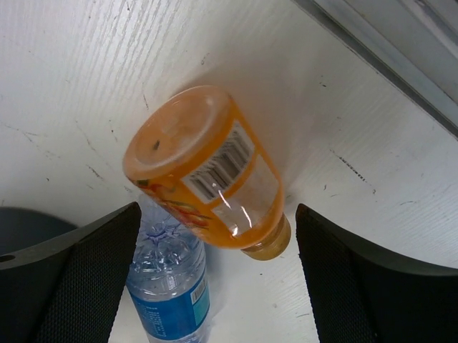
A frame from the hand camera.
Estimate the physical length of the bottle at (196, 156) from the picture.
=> 4.6 inches
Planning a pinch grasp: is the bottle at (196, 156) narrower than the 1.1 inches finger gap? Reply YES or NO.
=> NO
